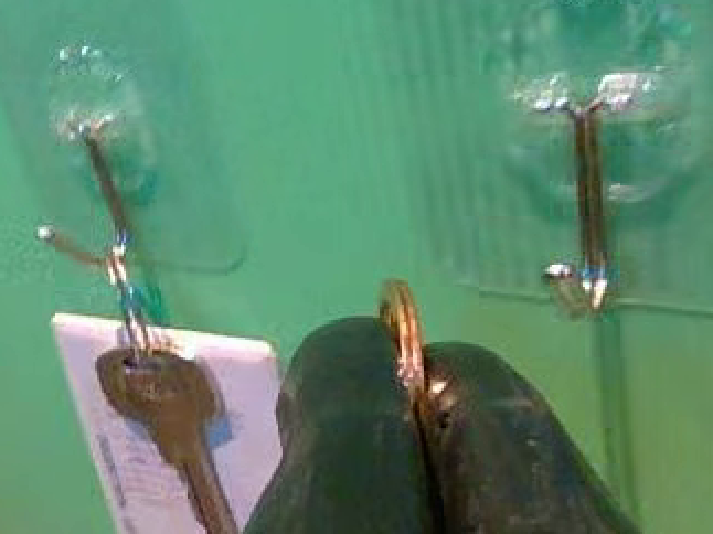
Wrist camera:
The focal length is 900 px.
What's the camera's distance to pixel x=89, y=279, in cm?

Its depth is about 17.3 centimeters.

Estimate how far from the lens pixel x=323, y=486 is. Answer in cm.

6.6 centimeters or so.

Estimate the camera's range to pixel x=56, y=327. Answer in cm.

Pixel x=56, y=327 sits about 17.7 centimeters away.

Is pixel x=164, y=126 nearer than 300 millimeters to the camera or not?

Yes.

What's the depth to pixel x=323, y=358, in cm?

About 8.8 centimeters.

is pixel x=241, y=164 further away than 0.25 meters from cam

No.

